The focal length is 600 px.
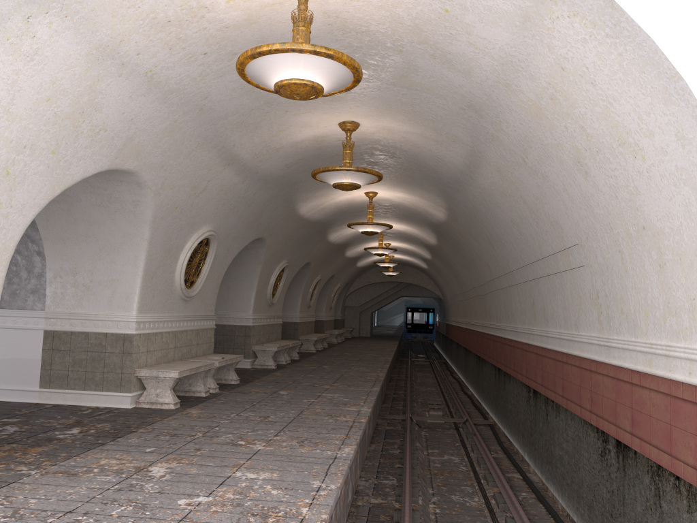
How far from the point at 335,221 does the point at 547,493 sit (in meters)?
9.31

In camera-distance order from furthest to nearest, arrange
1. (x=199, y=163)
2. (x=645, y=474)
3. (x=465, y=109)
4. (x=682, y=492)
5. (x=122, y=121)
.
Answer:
(x=199, y=163) → (x=465, y=109) → (x=122, y=121) → (x=645, y=474) → (x=682, y=492)

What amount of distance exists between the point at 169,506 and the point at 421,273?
93.5 ft

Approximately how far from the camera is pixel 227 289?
1411cm

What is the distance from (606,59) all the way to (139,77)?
156 inches

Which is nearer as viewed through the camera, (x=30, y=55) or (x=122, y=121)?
(x=30, y=55)

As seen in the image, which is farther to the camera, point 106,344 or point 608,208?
point 106,344

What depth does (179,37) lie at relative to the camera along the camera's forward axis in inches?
210

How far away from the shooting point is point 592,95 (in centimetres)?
440

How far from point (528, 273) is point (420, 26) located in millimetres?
5070

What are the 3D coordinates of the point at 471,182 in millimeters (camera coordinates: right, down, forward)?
(1878, -1202, 9226)

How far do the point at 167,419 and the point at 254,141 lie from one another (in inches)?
150

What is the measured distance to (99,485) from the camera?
456cm

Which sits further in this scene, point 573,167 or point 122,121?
point 122,121

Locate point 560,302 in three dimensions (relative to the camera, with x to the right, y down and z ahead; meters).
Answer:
(2.69, 0.51, 7.67)

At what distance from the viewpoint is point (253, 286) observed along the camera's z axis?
14.0 metres

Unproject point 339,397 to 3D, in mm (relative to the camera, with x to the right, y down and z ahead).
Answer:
(-148, 2184, 9709)

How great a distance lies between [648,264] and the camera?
4.75 metres

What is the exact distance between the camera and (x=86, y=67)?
4.97 m

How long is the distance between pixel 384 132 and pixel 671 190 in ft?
16.9

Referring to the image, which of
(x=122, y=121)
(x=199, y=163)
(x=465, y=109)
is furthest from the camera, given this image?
(x=199, y=163)

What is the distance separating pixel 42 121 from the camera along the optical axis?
506 cm

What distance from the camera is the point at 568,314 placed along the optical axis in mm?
7347
